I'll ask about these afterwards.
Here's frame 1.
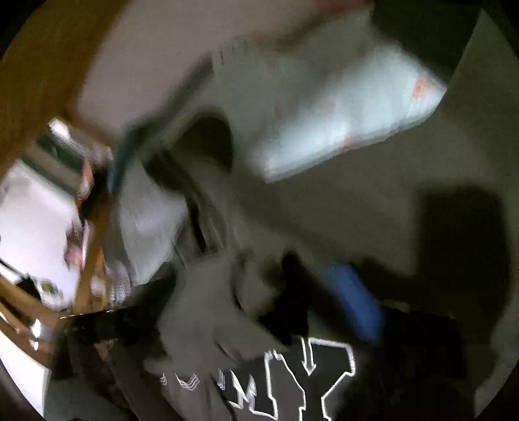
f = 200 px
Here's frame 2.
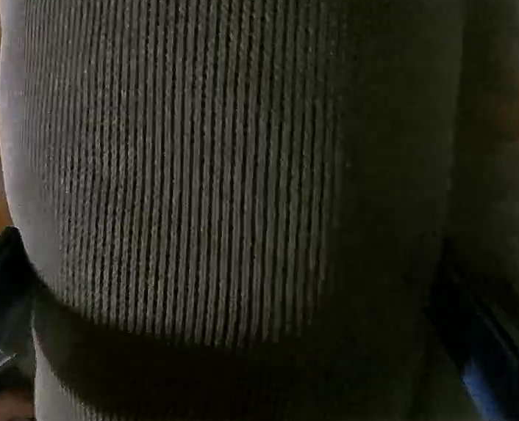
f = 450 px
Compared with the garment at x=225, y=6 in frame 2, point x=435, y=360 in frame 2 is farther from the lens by 2 inches.
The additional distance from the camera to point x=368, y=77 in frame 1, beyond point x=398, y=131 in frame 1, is 2 inches.
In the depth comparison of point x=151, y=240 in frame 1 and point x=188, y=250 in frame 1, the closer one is point x=188, y=250 in frame 1.
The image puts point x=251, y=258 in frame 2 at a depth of 3 inches.
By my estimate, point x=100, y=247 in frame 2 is 4 inches from the camera.
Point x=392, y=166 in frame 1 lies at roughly 6 inches from the camera.
